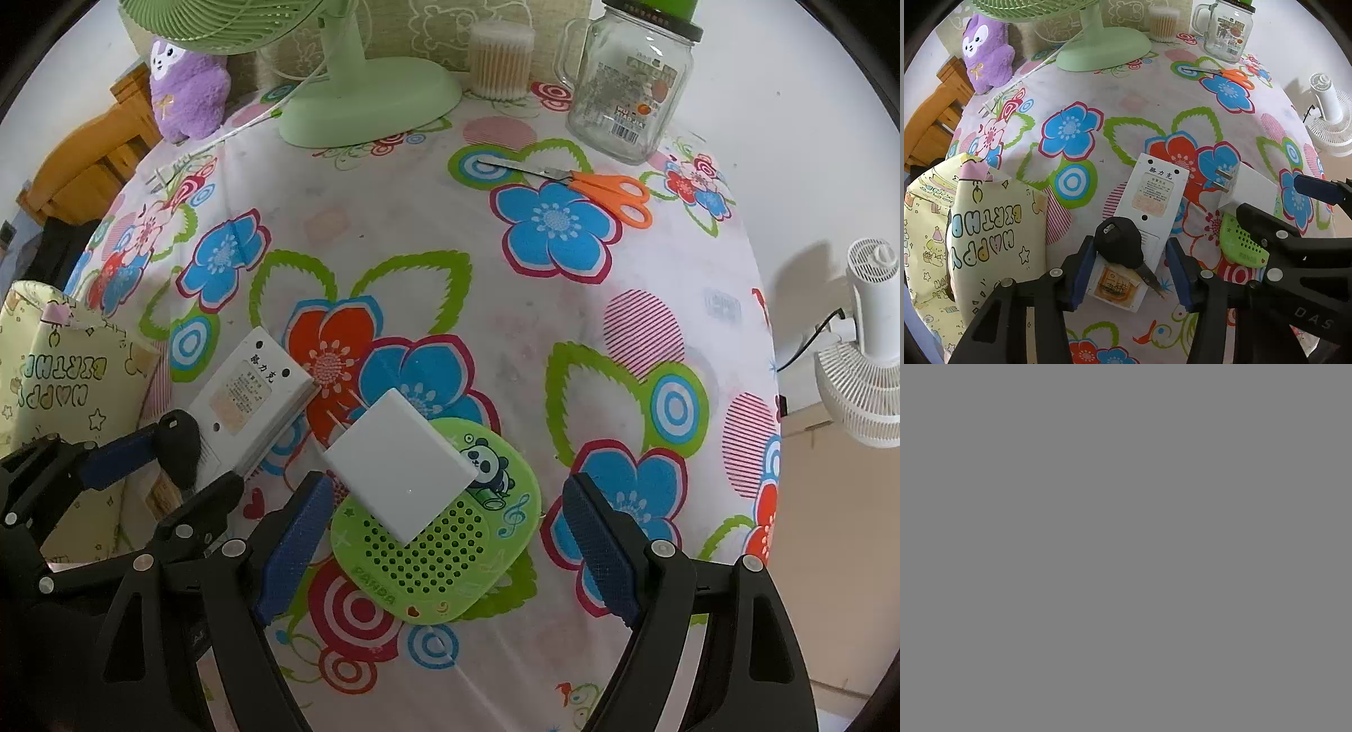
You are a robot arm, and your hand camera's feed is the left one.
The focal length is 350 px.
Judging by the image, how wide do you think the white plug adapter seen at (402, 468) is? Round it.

0.04m.

